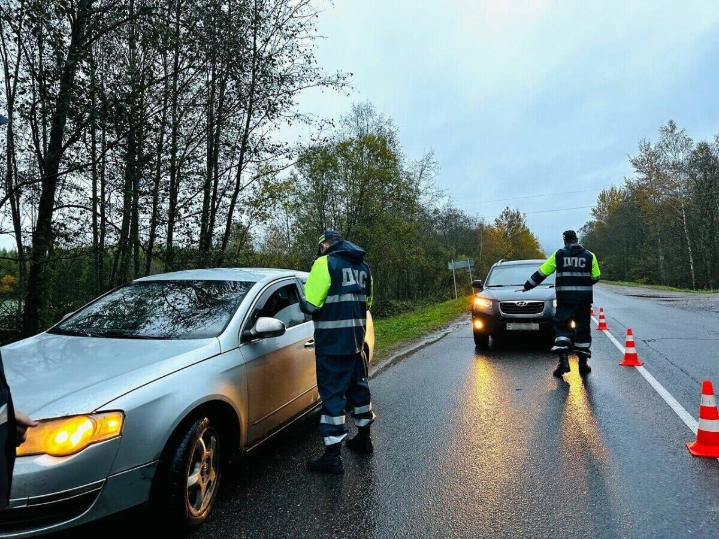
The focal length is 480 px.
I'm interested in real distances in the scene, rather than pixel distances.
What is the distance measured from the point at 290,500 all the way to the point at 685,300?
874 inches

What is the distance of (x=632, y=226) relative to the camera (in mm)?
62344

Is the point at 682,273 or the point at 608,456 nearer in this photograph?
the point at 608,456

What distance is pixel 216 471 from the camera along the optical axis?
10.3 feet

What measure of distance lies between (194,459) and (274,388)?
0.97 meters

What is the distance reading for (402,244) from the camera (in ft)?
96.5

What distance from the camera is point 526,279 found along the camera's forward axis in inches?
378

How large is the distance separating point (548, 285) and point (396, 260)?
20463 millimetres

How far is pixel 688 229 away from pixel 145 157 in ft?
163

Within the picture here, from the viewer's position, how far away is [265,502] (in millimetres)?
3223

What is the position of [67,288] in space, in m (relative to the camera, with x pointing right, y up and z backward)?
(-6.51, -0.43, -10.69)

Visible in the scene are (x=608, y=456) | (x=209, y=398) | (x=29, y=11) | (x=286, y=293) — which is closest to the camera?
(x=209, y=398)

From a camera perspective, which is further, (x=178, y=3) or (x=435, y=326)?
(x=435, y=326)

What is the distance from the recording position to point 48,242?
8.59 m

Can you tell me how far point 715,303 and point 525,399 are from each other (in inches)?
667

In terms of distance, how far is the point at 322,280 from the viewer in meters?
3.75

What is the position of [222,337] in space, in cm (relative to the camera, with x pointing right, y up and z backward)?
(-99, -49, -348)

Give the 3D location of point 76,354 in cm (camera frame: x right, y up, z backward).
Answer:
(-188, -56, -318)

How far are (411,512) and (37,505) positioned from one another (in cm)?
204

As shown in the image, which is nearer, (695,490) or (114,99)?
(695,490)

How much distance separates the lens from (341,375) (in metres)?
3.79

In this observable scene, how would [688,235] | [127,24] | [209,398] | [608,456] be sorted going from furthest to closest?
[688,235] → [127,24] → [608,456] → [209,398]

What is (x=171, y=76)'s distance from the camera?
881cm
